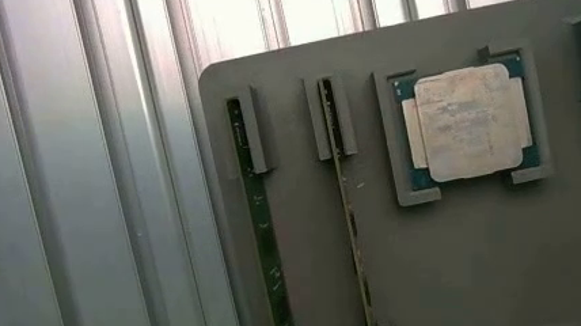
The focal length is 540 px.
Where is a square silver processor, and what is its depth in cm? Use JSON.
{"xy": [469, 125], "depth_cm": 21.5}
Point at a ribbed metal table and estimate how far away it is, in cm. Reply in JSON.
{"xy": [41, 190], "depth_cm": 24.0}
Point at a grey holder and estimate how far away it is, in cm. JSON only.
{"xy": [475, 288], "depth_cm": 23.2}
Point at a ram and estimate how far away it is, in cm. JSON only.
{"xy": [352, 234], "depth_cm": 22.0}
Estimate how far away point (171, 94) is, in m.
0.24
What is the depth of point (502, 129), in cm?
21.5
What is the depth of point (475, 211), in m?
0.23
